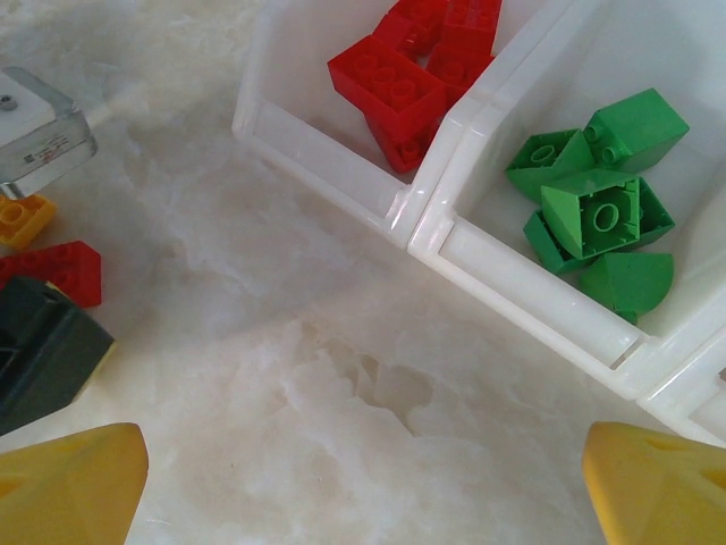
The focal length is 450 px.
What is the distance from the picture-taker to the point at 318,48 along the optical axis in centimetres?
25.4

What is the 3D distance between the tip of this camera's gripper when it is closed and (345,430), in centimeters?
12.8

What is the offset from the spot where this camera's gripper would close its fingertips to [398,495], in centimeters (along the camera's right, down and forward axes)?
(1.6, 6.4, 11.0)

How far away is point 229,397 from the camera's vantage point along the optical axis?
0.223 m

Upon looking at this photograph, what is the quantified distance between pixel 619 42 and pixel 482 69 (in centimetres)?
7.4

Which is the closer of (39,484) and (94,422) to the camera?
(39,484)

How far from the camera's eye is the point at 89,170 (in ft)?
0.918

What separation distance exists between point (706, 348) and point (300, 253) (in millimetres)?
190

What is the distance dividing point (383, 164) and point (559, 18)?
0.115 metres

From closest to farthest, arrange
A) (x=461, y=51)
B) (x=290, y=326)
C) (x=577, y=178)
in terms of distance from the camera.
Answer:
(x=577, y=178)
(x=290, y=326)
(x=461, y=51)

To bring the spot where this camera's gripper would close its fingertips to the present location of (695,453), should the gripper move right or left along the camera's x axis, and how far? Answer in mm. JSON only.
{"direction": "right", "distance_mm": 56}

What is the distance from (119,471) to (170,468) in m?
0.144

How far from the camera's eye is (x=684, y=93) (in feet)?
0.798

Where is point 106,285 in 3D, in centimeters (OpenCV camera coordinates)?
(-14.4, 0.5, 24.9)

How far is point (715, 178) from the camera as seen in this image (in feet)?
0.819

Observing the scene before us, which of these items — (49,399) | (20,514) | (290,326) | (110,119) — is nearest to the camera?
(20,514)

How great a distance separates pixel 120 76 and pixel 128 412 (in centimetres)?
23.3

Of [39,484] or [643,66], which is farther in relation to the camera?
[643,66]

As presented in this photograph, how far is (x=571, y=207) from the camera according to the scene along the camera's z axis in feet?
0.652

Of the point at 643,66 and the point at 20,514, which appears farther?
the point at 643,66

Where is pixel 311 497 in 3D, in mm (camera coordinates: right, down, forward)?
(-24, 101, 204)

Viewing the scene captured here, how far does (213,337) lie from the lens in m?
0.235

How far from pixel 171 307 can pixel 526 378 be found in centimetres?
19.0

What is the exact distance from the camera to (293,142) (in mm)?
234

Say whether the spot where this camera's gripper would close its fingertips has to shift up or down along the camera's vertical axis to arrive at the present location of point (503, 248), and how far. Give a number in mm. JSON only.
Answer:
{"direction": "up", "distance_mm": 48}

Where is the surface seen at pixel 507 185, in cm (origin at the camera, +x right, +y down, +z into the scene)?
(8.4, -5.3, 25.9)

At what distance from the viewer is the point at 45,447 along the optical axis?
7.8cm
